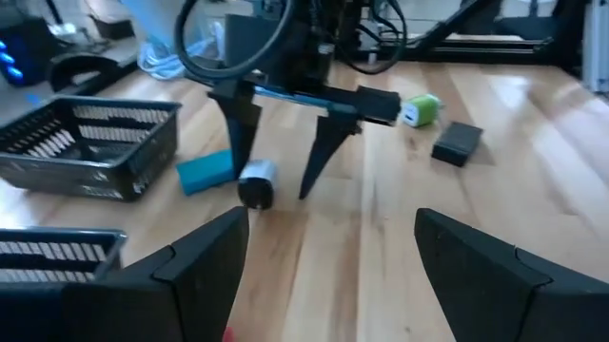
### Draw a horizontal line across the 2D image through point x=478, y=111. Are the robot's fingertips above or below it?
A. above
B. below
B. below

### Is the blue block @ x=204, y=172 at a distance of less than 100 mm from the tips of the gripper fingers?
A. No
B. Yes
A. No

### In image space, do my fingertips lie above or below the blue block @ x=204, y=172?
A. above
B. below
B. below

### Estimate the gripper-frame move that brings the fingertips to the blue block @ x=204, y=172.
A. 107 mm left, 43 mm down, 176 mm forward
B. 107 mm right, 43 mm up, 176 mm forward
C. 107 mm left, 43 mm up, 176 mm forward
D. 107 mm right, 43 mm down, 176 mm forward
A. 107 mm left, 43 mm down, 176 mm forward

